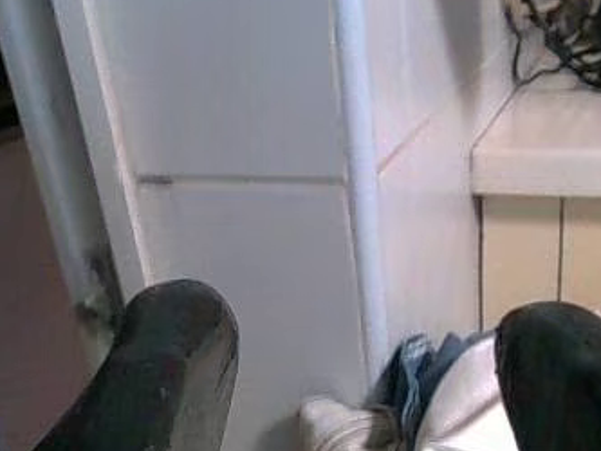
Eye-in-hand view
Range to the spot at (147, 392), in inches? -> 2.7
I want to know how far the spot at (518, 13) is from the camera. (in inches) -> 29.6
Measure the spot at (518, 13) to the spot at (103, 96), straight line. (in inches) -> 20.0
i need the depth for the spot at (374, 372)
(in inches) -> 15.6
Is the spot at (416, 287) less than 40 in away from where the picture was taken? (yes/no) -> Yes
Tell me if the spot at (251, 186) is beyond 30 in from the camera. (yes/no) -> No
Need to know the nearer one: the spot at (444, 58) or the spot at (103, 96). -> spot at (103, 96)
